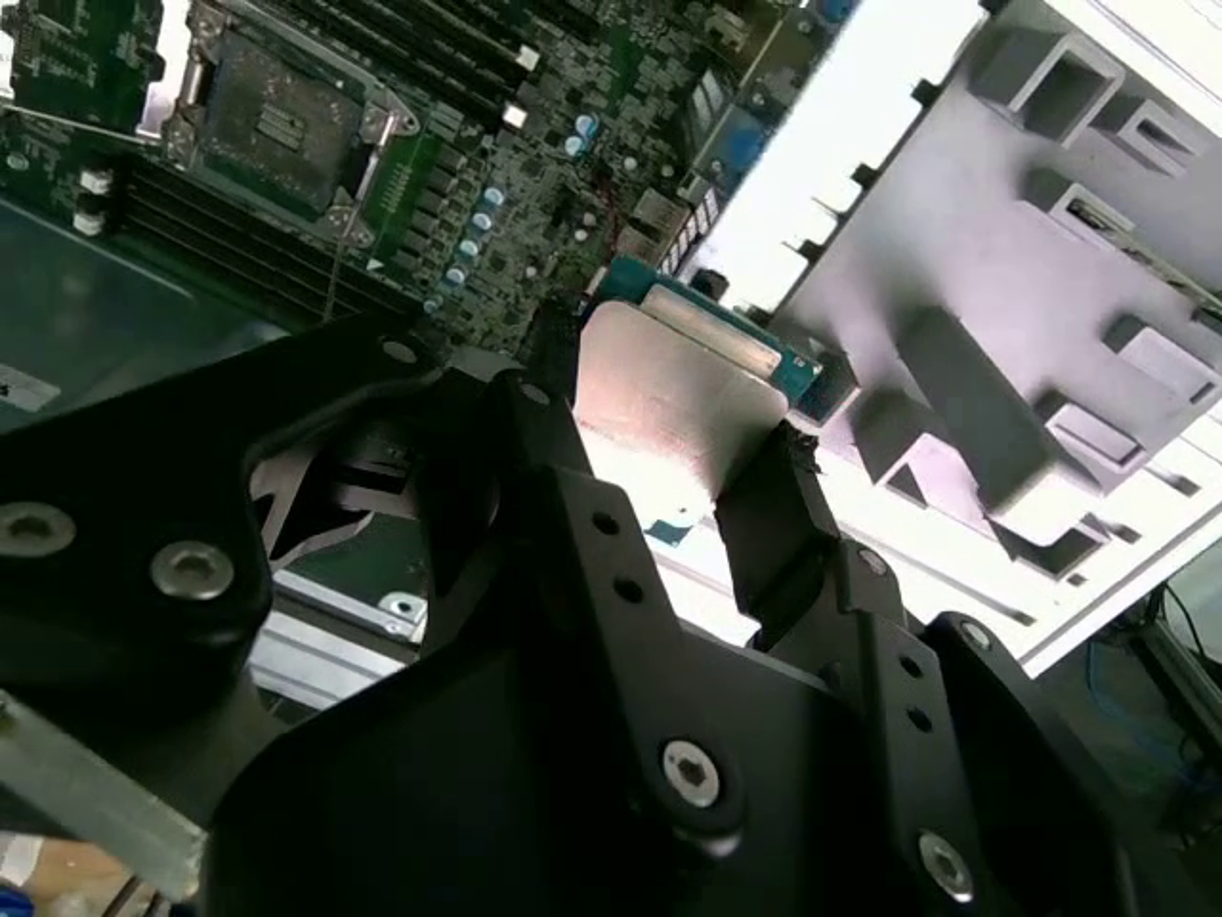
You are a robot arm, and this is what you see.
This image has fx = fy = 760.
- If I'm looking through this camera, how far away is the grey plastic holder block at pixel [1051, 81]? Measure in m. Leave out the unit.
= 0.293
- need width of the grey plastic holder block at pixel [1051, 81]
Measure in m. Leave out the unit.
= 0.047
